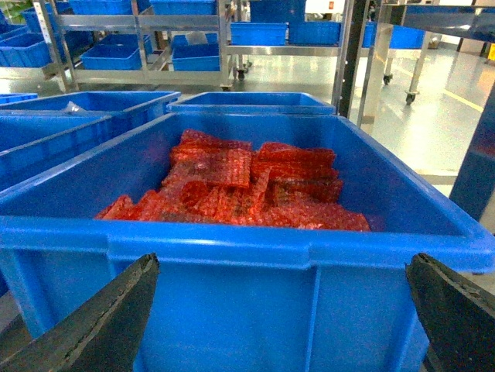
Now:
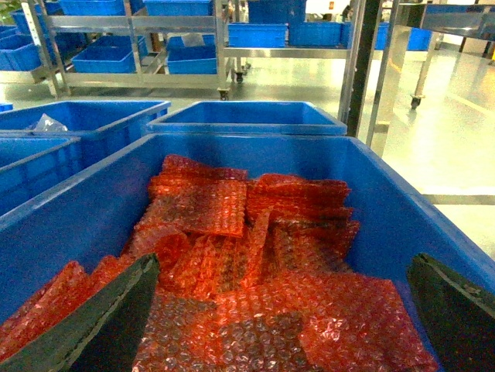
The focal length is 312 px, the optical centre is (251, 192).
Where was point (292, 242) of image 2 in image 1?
[288, 195]
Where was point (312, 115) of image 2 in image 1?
[307, 101]
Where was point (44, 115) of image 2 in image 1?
[70, 102]
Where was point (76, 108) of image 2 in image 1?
[95, 98]
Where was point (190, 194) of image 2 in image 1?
[205, 159]
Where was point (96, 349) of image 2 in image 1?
on the gripper
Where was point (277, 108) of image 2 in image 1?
[277, 98]
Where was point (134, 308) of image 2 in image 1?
on the gripper
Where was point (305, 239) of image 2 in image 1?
[299, 193]
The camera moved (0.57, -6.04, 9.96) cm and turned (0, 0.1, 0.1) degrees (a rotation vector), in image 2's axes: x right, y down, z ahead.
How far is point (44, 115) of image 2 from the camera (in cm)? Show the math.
In image 1: (70, 102)
Lens distortion: small
With the camera's turn undone = (70, 102) rotated by (0, -0.1, -0.1) degrees = (69, 102)
Disparity in x = 69 - 44 = 25 px
Pixels from centre = 69 - 251 = -182 px
Depth = (focal length · move right - pixels from centre · move ahead) / disparity = (312 · 0.57 - (-182) · 9.96) / 25 = (177.84 - (-1812.72)) / 25 = 1990.56 / 25 = 79.6 cm
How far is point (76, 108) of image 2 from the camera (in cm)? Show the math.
In image 1: (95, 98)
Lens distortion: small
With the camera's turn undone = (95, 98) rotated by (0, -0.1, -0.1) degrees = (94, 98)
Disparity in x = 94 - 76 = 18 px
Pixels from centre = 94 - 251 = -157 px
Depth = (focal length · move right - pixels from centre · move ahead) / disparity = (312 · 0.57 - (-157) · 9.96) / 18 = (177.84 - (-1563.72)) / 18 = 1741.56 / 18 = 96.8 cm
